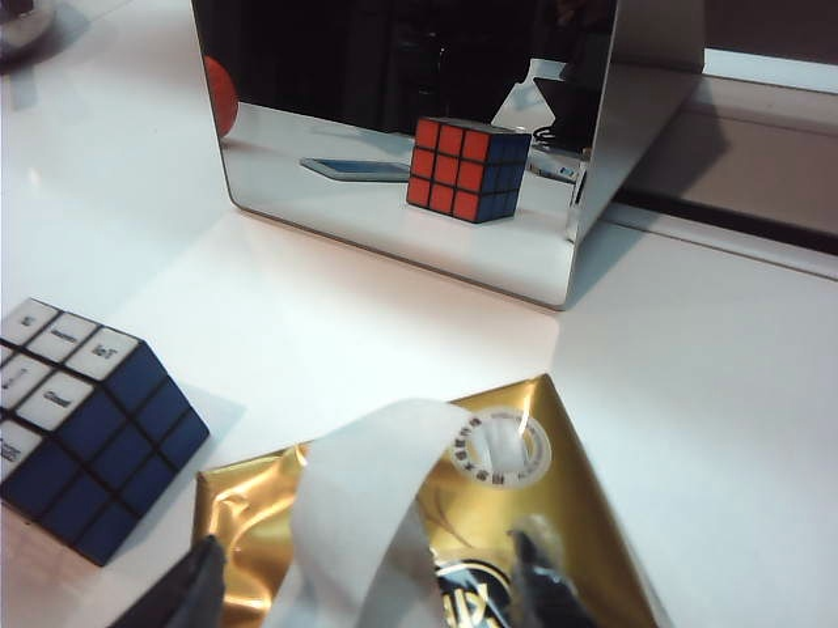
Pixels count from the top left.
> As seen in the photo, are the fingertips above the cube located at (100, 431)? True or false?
false
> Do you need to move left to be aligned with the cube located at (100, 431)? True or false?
true
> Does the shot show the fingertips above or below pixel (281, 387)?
below
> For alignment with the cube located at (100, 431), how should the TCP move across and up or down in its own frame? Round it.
0.09 metres left, then 0.04 metres down
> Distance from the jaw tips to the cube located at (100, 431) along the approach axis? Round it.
0.07 metres
